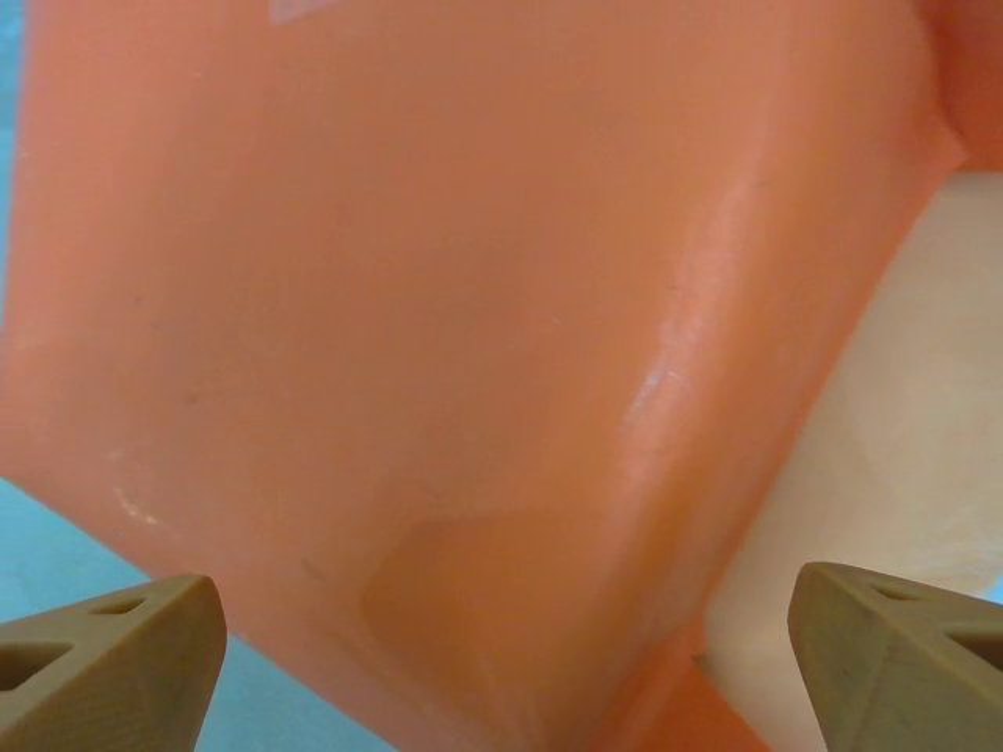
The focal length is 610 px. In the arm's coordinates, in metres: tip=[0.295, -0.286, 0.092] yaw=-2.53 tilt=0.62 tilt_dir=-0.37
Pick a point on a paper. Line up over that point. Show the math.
Paper: pixel (470, 314)
Where the gripper would land: (500, 594)
Gap right in the image ≈ -0.005 m
Gap up in the image ≈ 0.044 m
Image right, in the arm's axes = (cos(yaw), sin(yaw)) = (cos(-2.53), sin(-2.53)) = (-0.819, -0.574)
Image up, in the arm's axes = (-sin(yaw), cos(yaw)) = (0.574, -0.819)
Move = gap right × image right + gap up × image up = -0.005 × (-0.819, -0.574) + 0.044 × (0.574, -0.819) = (0.029, -0.033) m
New position = tip + move = (0.295, -0.286) + (0.029, -0.033) = (0.324, -0.319) m
Distance to move = √(0.029² + (-0.033)²) = 0.044 m
Lined up to begin with (within 0.02 m)? 0.044 ≥ 0.02, so no
